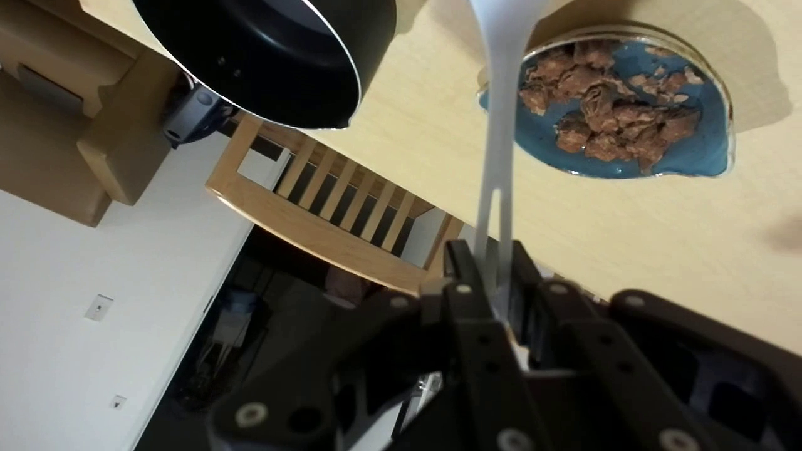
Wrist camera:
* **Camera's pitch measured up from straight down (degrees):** 70
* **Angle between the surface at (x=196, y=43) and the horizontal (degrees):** 90
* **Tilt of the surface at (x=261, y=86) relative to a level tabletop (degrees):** 86
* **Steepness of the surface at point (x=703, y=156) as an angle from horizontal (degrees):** 55
